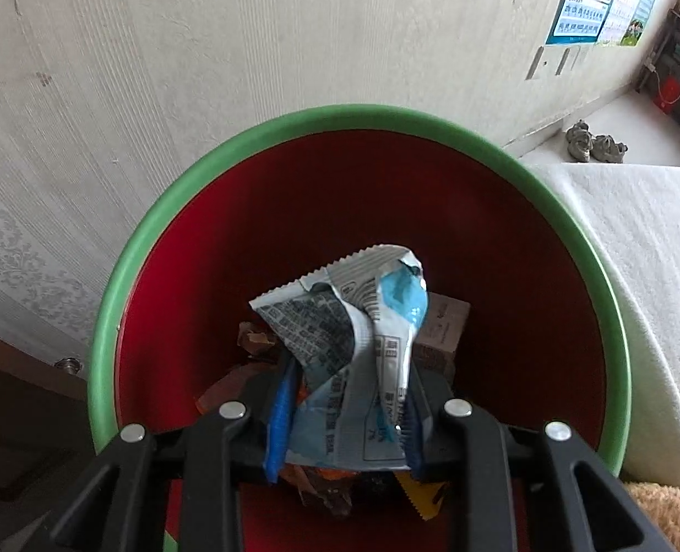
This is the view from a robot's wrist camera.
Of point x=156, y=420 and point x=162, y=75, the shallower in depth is point x=156, y=420.
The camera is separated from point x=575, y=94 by 79 centimetres.
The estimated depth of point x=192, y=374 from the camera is 20 centimetres.
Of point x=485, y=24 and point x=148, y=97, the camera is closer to point x=148, y=97.
